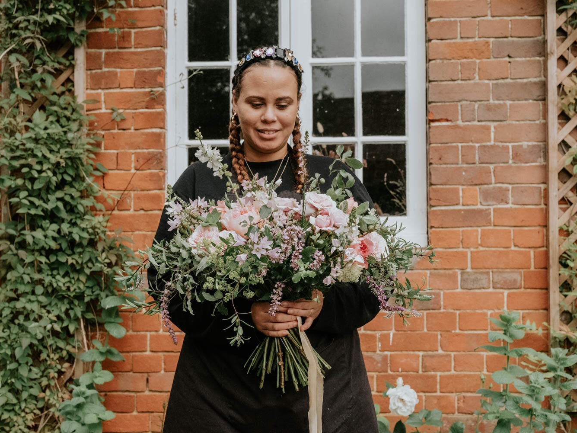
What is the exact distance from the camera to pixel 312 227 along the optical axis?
133cm

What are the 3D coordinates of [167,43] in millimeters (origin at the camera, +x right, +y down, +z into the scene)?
(-728, -1043, 3162)

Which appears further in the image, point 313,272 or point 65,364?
point 65,364

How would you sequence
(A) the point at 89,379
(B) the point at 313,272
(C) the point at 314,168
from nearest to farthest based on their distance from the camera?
(B) the point at 313,272 < (C) the point at 314,168 < (A) the point at 89,379

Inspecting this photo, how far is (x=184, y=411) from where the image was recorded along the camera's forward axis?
1.63m

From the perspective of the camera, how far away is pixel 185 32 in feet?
10.5

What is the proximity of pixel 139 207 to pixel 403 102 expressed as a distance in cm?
168

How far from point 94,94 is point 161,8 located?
2.08ft

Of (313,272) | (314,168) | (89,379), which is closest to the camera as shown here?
(313,272)

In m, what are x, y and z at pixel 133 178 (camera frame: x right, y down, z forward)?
(-0.89, -0.22, 3.02)

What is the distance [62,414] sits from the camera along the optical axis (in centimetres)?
277

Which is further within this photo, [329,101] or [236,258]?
[329,101]

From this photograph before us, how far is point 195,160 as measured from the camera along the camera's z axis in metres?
3.20

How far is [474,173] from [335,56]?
1.08 meters

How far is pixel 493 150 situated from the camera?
2.96 m

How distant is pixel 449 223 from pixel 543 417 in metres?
1.07

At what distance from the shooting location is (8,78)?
299cm

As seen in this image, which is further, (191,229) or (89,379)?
(89,379)

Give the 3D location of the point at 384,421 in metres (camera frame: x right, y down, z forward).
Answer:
(0.51, 1.09, 2.78)

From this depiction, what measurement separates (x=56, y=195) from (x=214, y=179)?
156 centimetres

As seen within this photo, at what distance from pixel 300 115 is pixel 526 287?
163cm

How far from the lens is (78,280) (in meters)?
2.97

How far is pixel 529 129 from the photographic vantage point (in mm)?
2945
